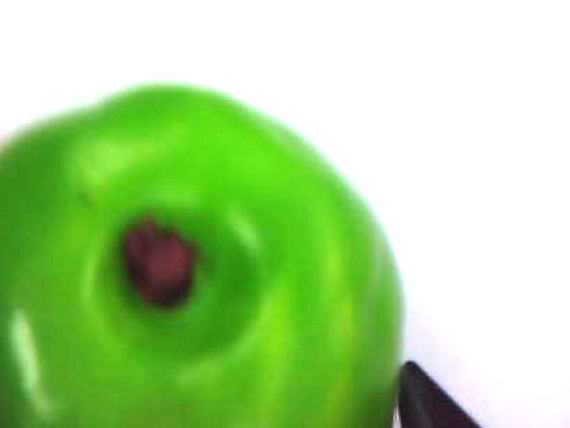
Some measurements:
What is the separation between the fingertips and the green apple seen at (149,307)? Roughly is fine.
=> 1 inch
